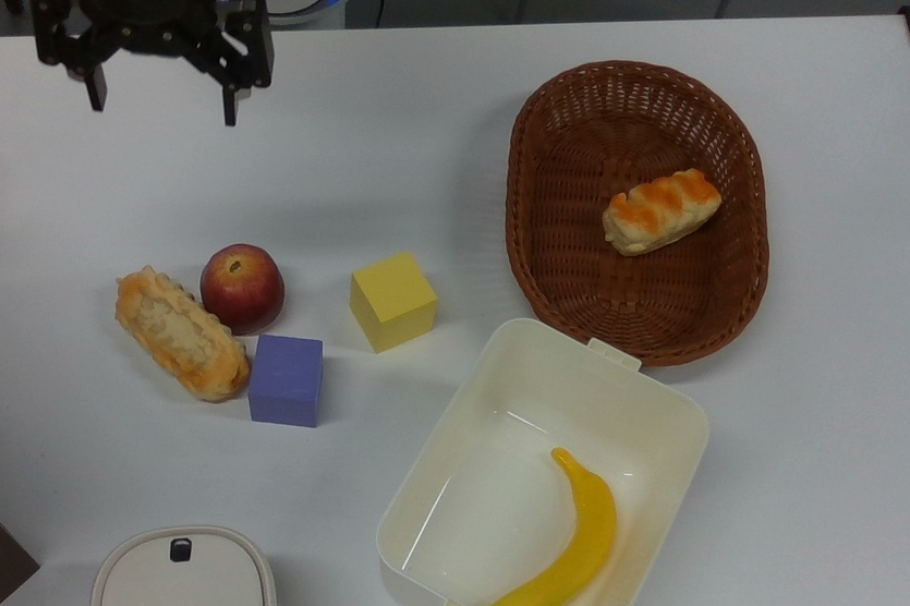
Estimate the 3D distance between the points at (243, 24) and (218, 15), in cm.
1.9
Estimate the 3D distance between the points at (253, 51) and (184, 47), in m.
0.04
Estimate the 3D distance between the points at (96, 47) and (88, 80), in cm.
4.0
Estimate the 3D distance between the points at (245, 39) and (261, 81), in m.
0.04
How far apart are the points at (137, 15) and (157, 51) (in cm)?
6.1
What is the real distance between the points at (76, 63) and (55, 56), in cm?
1.4
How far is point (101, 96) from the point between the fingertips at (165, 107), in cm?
4.4
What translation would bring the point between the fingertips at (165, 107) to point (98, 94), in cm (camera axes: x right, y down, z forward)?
-4.3, -0.5, -1.5
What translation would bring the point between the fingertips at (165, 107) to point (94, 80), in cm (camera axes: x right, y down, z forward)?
-4.2, -0.9, -3.1
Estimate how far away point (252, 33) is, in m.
0.60
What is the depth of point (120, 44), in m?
0.61
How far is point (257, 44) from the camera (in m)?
0.61
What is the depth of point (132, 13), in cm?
56.3
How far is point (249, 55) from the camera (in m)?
0.62
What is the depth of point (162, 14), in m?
0.57
